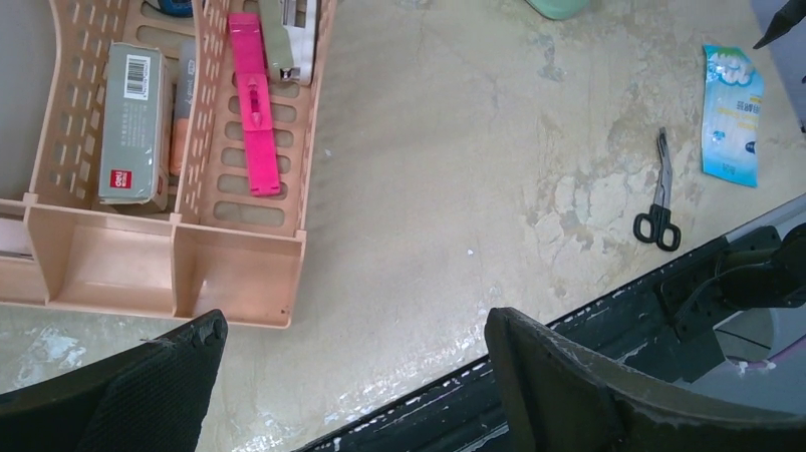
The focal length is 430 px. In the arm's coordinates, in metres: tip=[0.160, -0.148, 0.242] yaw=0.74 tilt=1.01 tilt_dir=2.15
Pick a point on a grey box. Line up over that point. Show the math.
Grey box: at (140, 92)
Where the gripper would land: (306, 314)
Gap right in the image ≈ -0.127 m
Gap up in the image ≈ 0.154 m
Image right, in the arm's axes = (cos(yaw), sin(yaw)) = (cos(0.74), sin(0.74)) = (0.738, 0.674)
Image up, in the arm's axes = (-sin(yaw), cos(yaw)) = (-0.674, 0.738)
Move = gap right × image right + gap up × image up = -0.127 × (0.738, 0.674) + 0.154 × (-0.674, 0.738) = (-0.198, 0.028) m
Target = tip + move = (0.160, -0.148) + (-0.198, 0.028) = (-0.038, -0.120) m
Distance to move = √((-0.198)² + 0.028²) = 0.200 m
Already lined up (within 0.02 m)? 0.200 ≥ 0.02, so no
